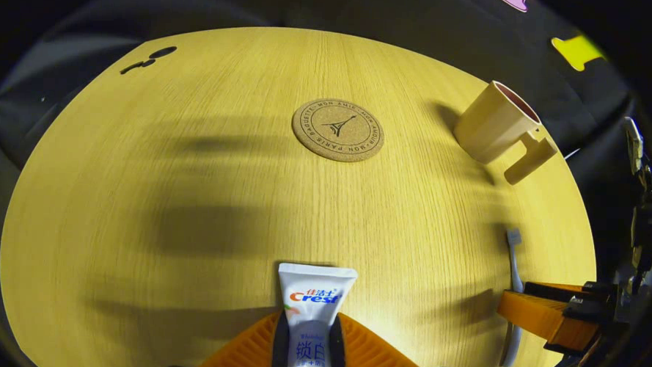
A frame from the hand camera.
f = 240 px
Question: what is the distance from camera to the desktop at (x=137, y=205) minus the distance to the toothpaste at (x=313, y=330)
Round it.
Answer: about 0.03 m

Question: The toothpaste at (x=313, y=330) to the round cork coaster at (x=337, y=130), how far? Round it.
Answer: about 0.19 m

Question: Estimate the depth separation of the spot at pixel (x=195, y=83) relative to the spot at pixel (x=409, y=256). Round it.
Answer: about 0.06 m

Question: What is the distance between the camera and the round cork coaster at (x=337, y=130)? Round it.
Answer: about 0.22 m

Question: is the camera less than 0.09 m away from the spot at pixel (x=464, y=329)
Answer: no

